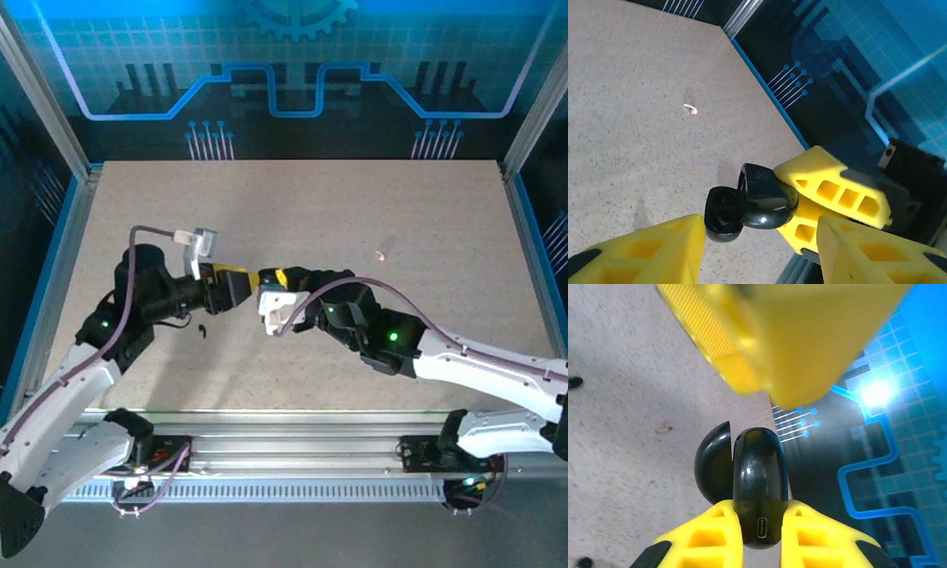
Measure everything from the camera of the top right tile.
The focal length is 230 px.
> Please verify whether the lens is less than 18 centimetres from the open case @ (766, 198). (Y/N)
Y
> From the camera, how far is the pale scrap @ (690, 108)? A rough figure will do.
~50 centimetres
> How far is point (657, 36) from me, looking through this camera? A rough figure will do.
~56 centimetres
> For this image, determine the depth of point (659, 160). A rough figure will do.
~39 centimetres
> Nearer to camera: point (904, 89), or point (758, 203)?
Point (758, 203)
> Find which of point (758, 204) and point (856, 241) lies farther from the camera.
Point (758, 204)
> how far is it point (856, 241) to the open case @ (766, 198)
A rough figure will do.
~5 centimetres
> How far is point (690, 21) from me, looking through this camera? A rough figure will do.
~71 centimetres
